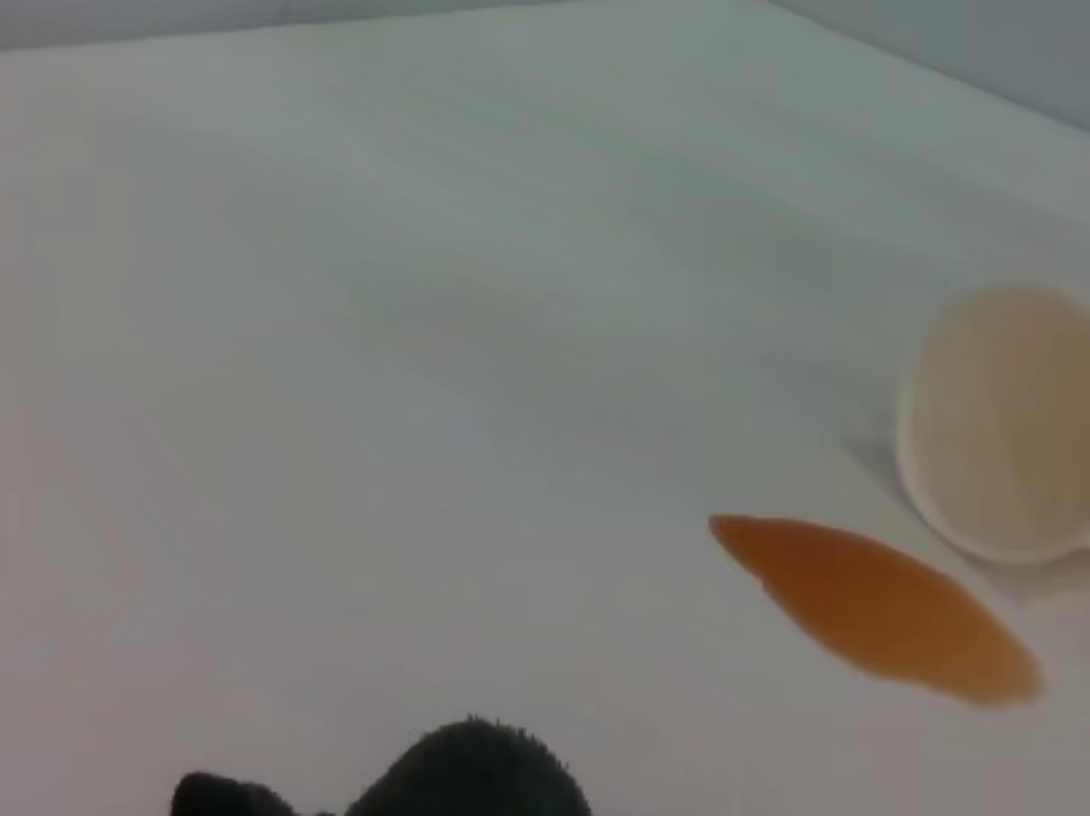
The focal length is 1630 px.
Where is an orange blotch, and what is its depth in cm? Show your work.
Position in the image: (876, 607)
Edges: (713, 518), (1036, 694)
Size in the image = sqrt((1036 - 713)^2 + (694 - 518)^2) = 368 px
True size: about 8.2 cm
Distance = focal length * true size / size in the image = 1630 * 8.2 / 368 = 36.3 cm
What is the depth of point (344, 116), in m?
0.583
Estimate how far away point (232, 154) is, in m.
0.521
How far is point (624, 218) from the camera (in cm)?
57.1
